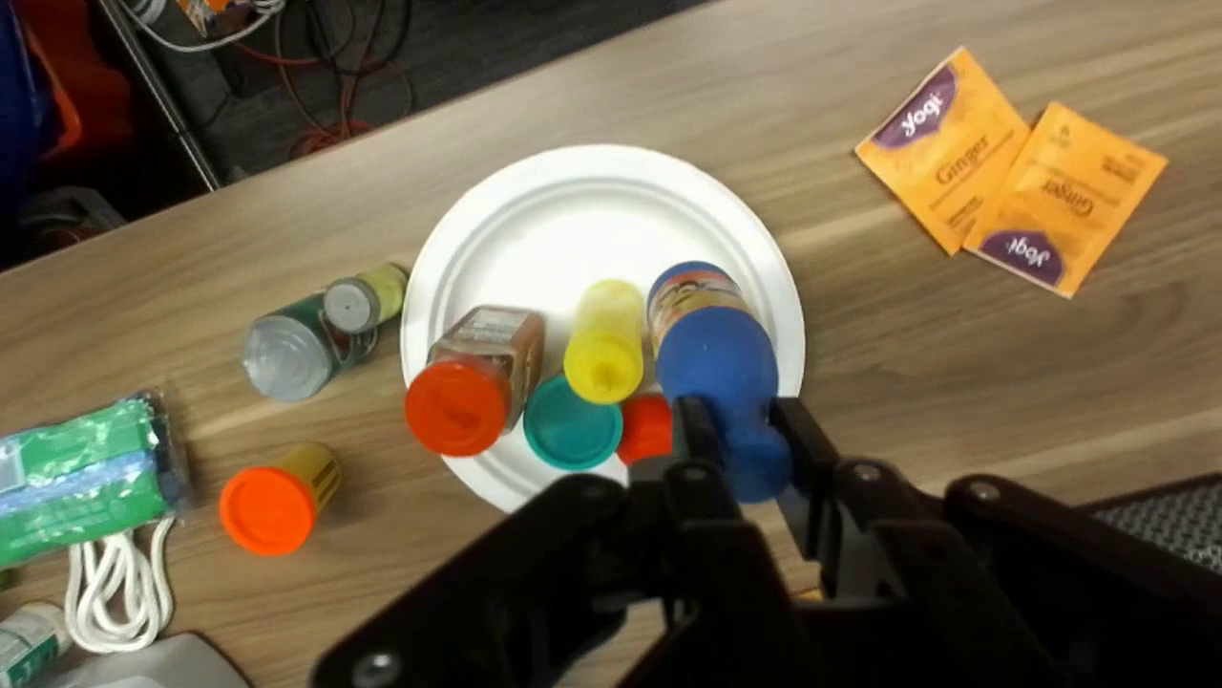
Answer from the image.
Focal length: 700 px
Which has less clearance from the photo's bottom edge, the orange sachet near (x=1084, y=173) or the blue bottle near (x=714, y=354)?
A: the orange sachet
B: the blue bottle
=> B: the blue bottle
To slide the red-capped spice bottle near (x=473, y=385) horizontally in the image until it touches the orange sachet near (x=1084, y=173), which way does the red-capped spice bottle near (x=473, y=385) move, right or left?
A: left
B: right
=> B: right
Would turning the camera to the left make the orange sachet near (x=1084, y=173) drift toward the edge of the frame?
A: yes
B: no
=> A: yes
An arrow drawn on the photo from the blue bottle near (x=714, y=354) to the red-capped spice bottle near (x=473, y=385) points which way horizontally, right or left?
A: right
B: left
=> B: left
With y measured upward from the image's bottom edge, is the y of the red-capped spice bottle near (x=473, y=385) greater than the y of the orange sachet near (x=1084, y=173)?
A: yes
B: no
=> B: no
